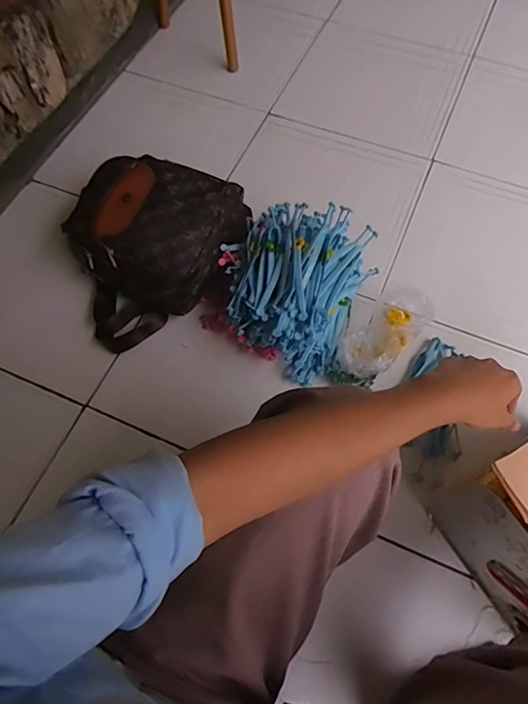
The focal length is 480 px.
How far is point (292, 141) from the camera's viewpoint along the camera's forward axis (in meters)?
1.065

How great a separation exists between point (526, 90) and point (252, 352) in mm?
1078

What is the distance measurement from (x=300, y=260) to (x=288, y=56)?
717mm

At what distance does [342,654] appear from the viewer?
660 millimetres

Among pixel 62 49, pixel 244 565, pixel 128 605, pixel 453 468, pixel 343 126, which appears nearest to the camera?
pixel 128 605

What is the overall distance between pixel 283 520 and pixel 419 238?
2.391 feet

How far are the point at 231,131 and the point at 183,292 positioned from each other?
18.95 inches

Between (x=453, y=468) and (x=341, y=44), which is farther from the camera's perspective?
(x=341, y=44)

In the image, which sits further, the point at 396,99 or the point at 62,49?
the point at 396,99

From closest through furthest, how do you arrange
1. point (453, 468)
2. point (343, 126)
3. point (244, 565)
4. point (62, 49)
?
1. point (244, 565)
2. point (453, 468)
3. point (62, 49)
4. point (343, 126)

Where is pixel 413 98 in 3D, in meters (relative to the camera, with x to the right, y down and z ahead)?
(0.359, -0.609, 1.144)

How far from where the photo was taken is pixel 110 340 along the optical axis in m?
0.830

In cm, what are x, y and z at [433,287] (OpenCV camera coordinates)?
(32.2, -12.2, 90.5)

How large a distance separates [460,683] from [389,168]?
3.100ft

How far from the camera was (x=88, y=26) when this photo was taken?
3.339 ft

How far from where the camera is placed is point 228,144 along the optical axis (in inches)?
41.62

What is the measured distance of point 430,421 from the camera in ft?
1.193

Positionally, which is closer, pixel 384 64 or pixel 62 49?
pixel 62 49

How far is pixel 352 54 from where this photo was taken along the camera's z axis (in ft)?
3.915

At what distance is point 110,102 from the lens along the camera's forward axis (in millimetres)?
1076

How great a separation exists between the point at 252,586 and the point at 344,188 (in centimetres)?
85.6

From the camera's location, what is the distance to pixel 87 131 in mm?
1036

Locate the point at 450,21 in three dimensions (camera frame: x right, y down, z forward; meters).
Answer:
(0.486, -0.863, 1.244)
